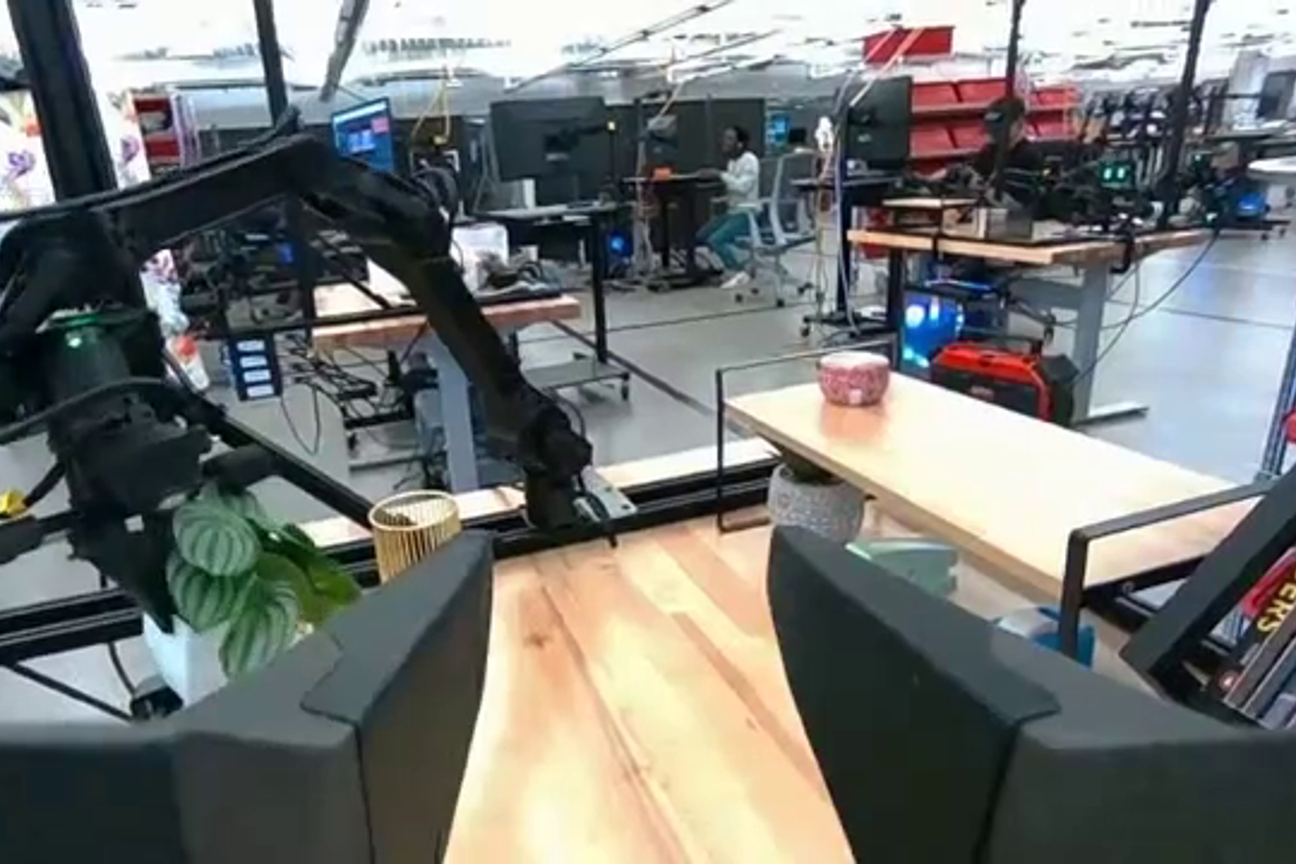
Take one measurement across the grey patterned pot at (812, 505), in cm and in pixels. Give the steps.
Actual size ≈ 9.2 cm
Edge pixels: (770, 493), (863, 517)
Apparent size = √((863 − 770)² + (517 − 493)²) = 96 px
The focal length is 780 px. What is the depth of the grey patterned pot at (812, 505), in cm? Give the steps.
Depth = focal length × actual size ÷ apparent size = 780 × 9.2 ÷ 96 = 74.7 cm
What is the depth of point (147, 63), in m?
4.225
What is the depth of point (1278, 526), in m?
0.361
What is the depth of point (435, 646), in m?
0.076
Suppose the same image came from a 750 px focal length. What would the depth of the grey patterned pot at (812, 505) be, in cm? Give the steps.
Depth = focal length × actual size ÷ apparent size = 750 × 9.2 ÷ 96 = 71.9 cm
